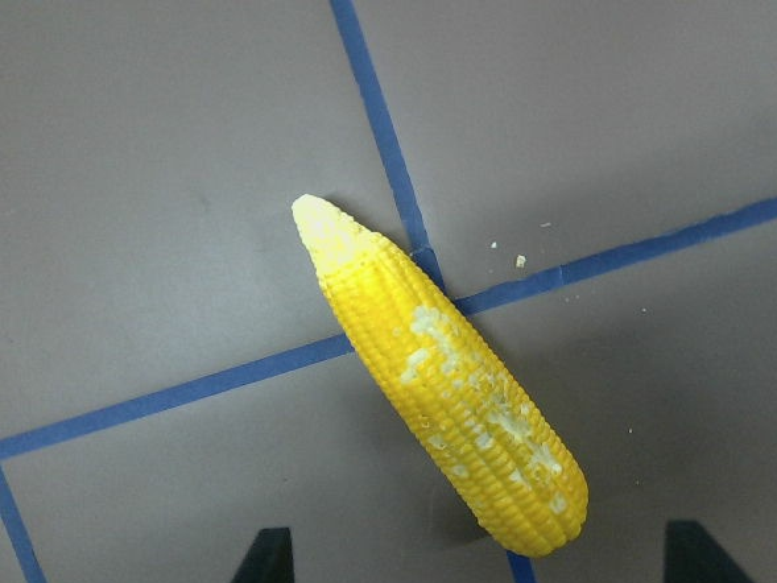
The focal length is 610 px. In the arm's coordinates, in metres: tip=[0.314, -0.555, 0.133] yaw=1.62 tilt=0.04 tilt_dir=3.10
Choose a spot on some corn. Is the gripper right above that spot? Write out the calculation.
Corn: at (455, 395)
Going straight down, the gripper lands at: (457, 444)
Error right in the image ≈ 0.000 m
Error up in the image ≈ 0.021 m
Image right, in the arm's axes = (cos(yaw), sin(yaw)) = (cos(1.62), sin(1.62)) = (-0.049, 0.999)
Image up, in the arm's axes = (-sin(yaw), cos(yaw)) = (-0.999, -0.049)
Move = error right · image right + error up · image up = 0.000 · (-0.049, 0.999) + 0.021 · (-0.999, -0.049) = (-0.021, -0.001) m
Target = tip + move = (0.314, -0.555) + (-0.021, -0.001) = (0.293, -0.556) m
Length of the move = √((-0.021)² + (-0.001)²) = 0.021 m
Lined up (within 0.02 m)? 0.021 ≥ 0.02, so no
